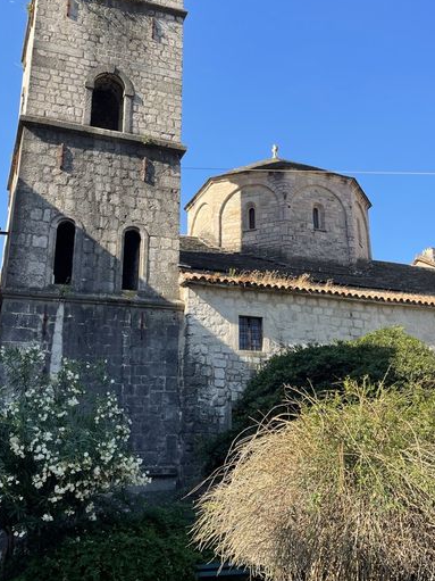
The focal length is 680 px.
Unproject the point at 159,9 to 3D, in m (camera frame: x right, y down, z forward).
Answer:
(-1.57, -7.56, 17.97)

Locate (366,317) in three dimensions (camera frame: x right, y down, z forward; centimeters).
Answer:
(385, 70, 1754)

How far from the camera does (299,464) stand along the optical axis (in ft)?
20.4

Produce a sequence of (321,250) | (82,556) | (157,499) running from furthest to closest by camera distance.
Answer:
1. (321,250)
2. (157,499)
3. (82,556)

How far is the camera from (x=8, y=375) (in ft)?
43.3

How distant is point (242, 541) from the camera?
646cm

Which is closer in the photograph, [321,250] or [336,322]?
[336,322]

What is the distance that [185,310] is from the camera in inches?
620

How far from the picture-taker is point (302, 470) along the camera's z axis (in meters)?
6.12

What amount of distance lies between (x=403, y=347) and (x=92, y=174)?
323 inches

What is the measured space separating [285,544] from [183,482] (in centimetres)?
873

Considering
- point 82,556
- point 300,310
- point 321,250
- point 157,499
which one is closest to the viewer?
point 82,556

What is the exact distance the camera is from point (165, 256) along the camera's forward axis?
16052 mm

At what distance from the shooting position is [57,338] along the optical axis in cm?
1448

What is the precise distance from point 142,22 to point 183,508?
39.9 ft

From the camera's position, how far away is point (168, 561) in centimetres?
1042

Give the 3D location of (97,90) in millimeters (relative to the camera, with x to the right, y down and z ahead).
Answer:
(-3153, -5237, 17696)

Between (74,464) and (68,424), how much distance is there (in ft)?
3.04

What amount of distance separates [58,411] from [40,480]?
1.32m

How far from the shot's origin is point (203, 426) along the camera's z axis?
15.1m

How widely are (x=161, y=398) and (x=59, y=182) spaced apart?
5419mm

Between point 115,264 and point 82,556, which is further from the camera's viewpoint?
point 115,264

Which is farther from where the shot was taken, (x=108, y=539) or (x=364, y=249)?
(x=364, y=249)
